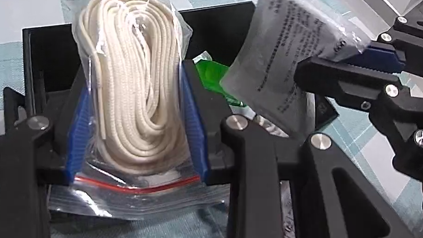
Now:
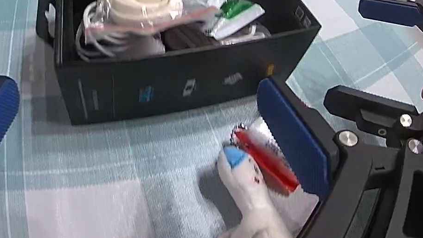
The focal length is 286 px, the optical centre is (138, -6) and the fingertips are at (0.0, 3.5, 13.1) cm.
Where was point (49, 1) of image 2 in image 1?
[17, 103]
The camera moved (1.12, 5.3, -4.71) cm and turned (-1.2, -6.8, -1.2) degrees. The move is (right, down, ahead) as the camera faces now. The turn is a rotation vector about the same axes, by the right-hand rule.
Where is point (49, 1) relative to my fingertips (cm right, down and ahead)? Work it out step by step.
In image 1: (17, 103)
Lens distortion: too large to triangulate
Depth by eye ≈ 20.4 cm
Right of the camera ≈ -6.6 cm
Down from the camera ≈ 0.5 cm
From the fingertips = (right, down, depth) - fingertips = (-6.6, 0.5, 20.4) - (0.0, 3.5, 13.1) = (-6.6, -3.0, 7.3) cm
Between the fingers? no
